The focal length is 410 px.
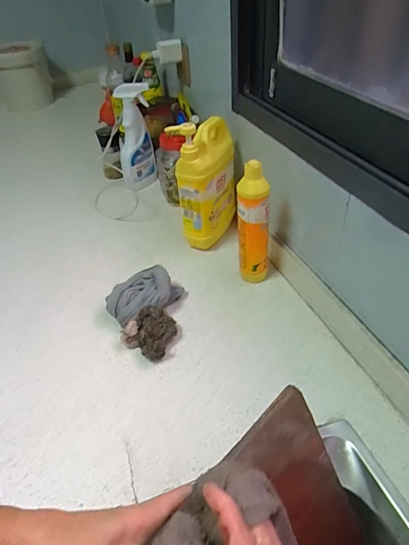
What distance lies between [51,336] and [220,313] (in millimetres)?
300

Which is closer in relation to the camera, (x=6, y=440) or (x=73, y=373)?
(x=6, y=440)

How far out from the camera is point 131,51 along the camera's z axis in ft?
4.345

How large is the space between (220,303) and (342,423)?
296 mm

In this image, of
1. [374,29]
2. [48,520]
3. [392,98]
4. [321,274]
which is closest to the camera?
[48,520]

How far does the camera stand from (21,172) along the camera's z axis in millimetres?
1325

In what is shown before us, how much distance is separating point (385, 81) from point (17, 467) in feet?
2.280

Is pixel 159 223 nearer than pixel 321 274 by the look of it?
No

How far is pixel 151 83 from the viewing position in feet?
3.908

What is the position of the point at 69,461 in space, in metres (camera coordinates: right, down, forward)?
(-0.178, 0.250, 0.540)

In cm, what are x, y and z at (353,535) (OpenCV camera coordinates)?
(16.3, 28.9, 45.0)

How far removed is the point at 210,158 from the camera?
0.760 m

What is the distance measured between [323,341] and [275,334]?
3.08 inches

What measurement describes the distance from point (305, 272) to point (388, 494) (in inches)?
14.47

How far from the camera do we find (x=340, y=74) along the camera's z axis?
1.973 feet

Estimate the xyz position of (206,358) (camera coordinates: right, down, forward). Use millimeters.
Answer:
(3, 138, 657)

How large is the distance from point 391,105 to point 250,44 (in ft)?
1.204

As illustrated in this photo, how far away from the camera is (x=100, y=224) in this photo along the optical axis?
3.256 feet

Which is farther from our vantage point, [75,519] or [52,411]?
[52,411]

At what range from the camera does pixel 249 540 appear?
0.862 ft

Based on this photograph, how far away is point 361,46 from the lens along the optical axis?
1.927 feet

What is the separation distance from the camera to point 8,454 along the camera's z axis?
1.804 feet

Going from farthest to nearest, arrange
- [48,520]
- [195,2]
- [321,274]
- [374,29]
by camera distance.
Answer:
[195,2] → [321,274] → [374,29] → [48,520]
